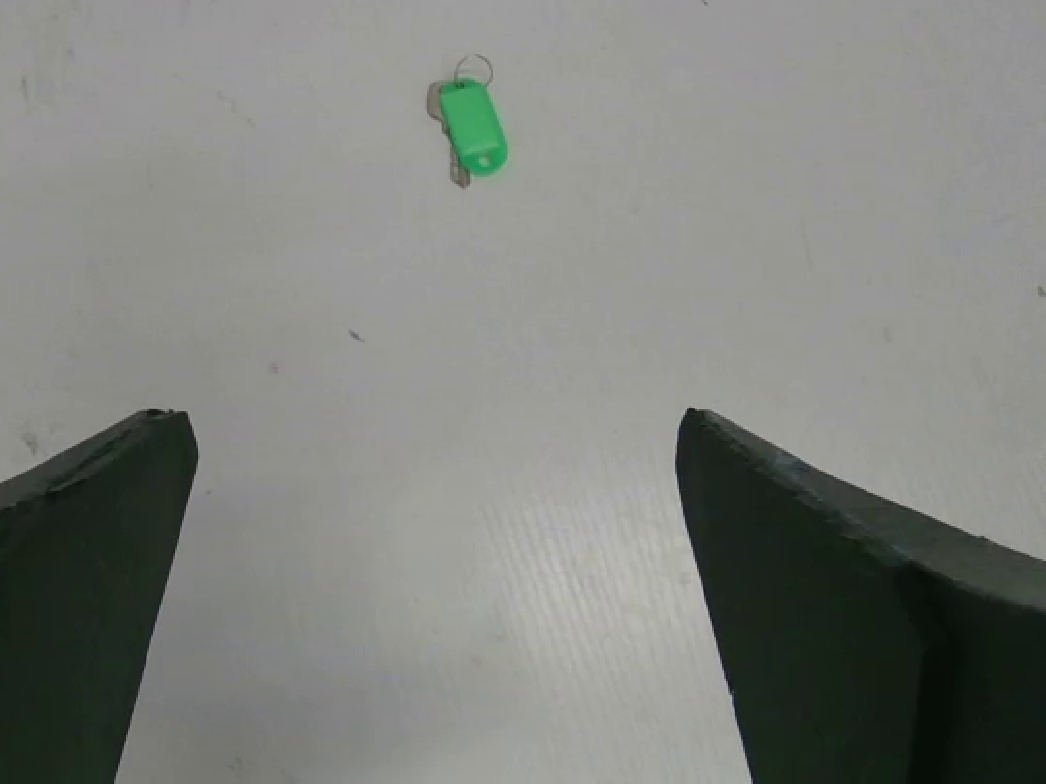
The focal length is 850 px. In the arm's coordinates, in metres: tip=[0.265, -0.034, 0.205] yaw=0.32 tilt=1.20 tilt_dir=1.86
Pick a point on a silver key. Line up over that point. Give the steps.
Silver key: pixel (435, 109)
Spot straight below the gripper: (402, 528)
Gap right in the image ≈ 0.011 m
Gap up in the image ≈ 0.184 m
Image right, in the arm's axes = (cos(yaw), sin(yaw)) = (cos(0.32), sin(0.32)) = (0.949, 0.315)
Image up, in the arm's axes = (-sin(yaw), cos(yaw)) = (-0.315, 0.949)
Move = gap right * image right + gap up * image up = 0.011 * (0.949, 0.315) + 0.184 * (-0.315, 0.949) = (-0.048, 0.178) m
Target = tip + move = (0.265, -0.034) + (-0.048, 0.178) = (0.217, 0.144) m
Distance to move = sqrt((-0.048)^2 + 0.178^2) = 0.184 m
Lined up to begin with (within 0.02 m)? 0.184 >= 0.02, so no
